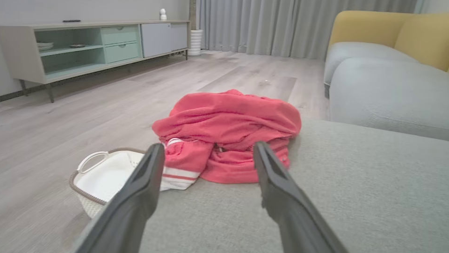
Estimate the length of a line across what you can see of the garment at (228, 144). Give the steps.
Real size ~ 12.7 cm
Edges: (223, 92), (232, 183)
Apparent size = sqrt((232 - 223)**2 + (183 - 92)**2) = 91 px
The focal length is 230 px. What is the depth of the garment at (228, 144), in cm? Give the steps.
Distance from the camera = focal length * real size / apparent size = 230 * 12.7 / 91 = 32.1 cm
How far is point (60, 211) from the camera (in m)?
0.747
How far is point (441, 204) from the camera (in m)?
0.263
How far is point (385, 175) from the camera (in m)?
0.314
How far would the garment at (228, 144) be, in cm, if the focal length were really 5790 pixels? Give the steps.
Distance from the camera = focal length * real size / apparent size = 5790 * 12.7 / 91 = 808.1 cm
